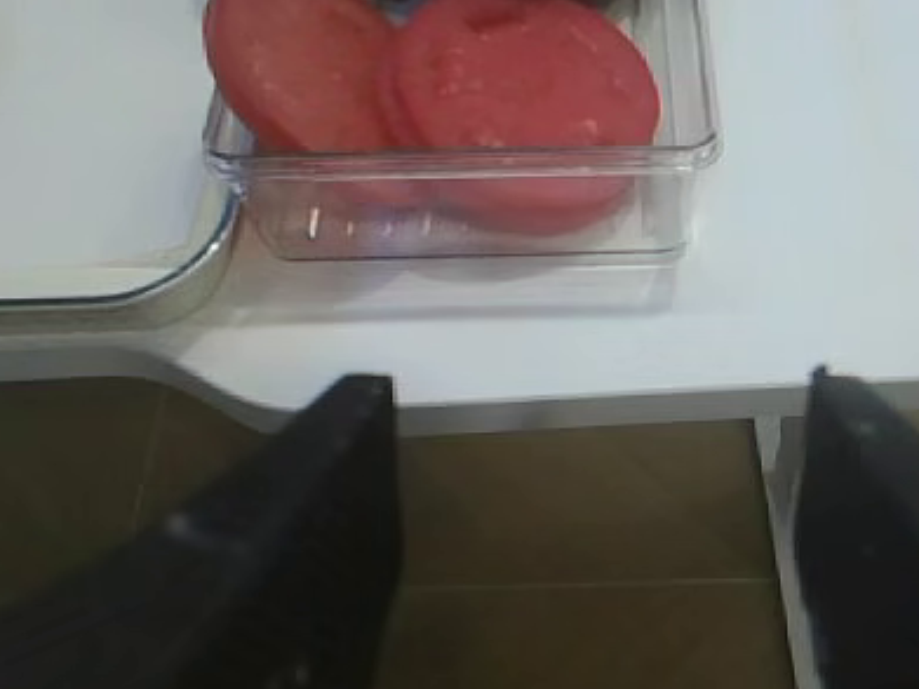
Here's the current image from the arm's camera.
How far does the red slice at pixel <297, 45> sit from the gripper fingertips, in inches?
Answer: 8.6 in
